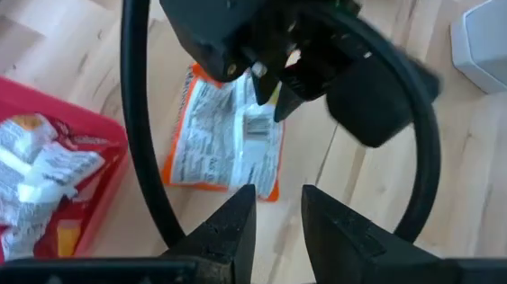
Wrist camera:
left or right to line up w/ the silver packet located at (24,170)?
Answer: Left.
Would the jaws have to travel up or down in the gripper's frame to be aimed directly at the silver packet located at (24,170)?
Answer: Down.
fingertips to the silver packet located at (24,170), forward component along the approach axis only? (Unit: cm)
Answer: Roughly 8.9 cm.
